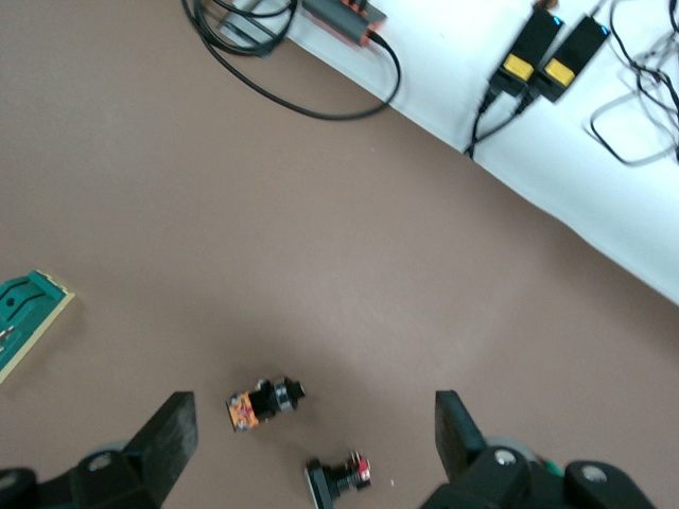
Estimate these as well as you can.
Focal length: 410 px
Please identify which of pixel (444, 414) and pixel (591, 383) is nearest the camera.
Going with pixel (444, 414).

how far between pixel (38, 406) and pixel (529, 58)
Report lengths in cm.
I'd say 69.1 cm.

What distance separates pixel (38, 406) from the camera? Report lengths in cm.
I'd estimate 43.7 cm.

